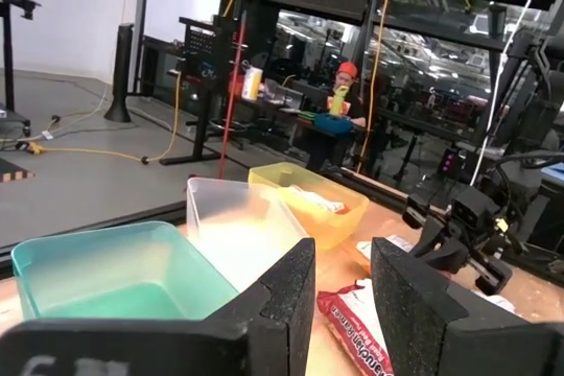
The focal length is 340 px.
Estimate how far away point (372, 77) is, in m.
3.29
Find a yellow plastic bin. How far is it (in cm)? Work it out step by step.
Location: (329, 226)
Endpoints: (248, 177), (354, 229)
Apparent span = √((354 − 248)² + (229 − 177)²) = 118 px
True span ≈ 19.3 cm
Distance from the camera = focal length × true span / apparent span = 340 × 19.3 / 118 = 55.6 cm
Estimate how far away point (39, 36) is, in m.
3.55
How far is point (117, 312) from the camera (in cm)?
30.3
